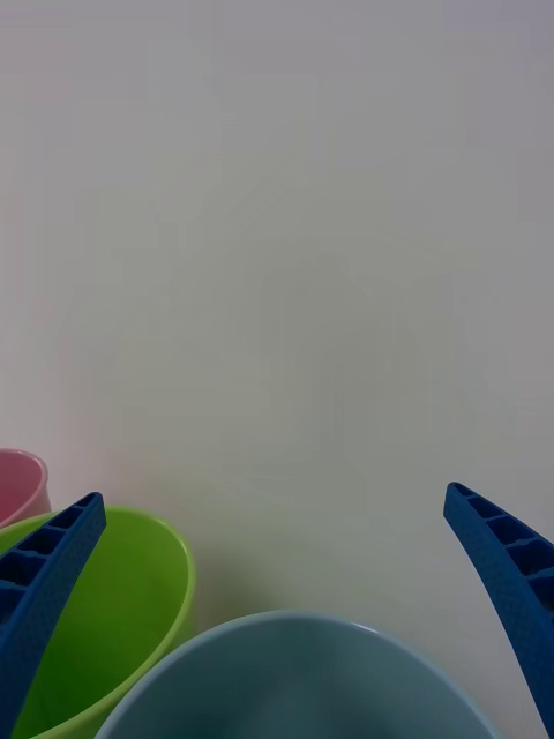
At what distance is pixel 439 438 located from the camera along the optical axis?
0.292 metres

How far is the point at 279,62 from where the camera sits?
0.288 meters

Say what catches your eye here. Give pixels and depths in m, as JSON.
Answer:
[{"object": "green bin", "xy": [128, 612], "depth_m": 0.342}, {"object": "pink bin", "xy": [21, 484], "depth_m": 0.409}, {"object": "blue bin", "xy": [300, 681], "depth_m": 0.237}]

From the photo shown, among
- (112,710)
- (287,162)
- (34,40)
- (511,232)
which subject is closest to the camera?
(112,710)

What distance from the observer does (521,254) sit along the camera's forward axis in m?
0.254

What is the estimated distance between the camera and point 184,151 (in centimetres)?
33.5

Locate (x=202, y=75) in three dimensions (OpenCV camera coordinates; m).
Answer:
(-0.049, -0.208, 0.314)

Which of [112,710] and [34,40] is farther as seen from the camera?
[34,40]

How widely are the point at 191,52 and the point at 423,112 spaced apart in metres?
0.170

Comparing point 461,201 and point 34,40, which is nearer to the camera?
point 461,201

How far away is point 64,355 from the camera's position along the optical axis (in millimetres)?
469

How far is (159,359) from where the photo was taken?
39.4cm

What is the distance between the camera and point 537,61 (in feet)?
0.765

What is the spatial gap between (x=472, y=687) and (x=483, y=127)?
1.186ft

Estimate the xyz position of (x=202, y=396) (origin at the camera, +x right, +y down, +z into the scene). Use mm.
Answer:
(-58, 20, 378)

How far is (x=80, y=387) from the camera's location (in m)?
0.468

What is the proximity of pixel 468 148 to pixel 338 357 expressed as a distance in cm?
14.4

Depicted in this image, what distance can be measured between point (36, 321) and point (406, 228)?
39.0 centimetres
